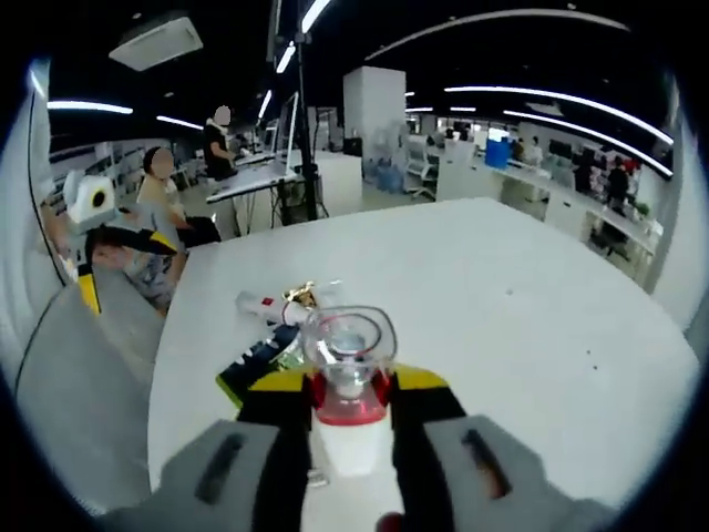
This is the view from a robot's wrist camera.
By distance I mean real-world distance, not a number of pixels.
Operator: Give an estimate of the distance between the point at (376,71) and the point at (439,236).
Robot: 472.3 cm.
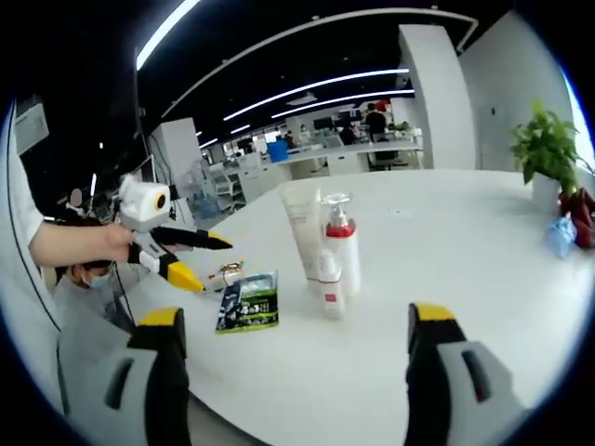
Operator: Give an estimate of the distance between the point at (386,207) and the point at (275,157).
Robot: 265.7 cm.
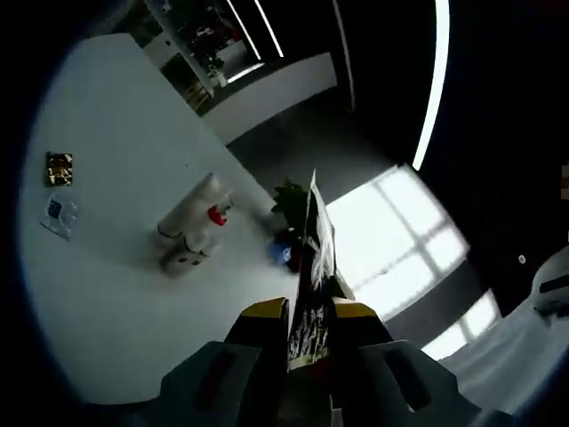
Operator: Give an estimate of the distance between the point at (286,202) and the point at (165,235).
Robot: 78.0 cm.
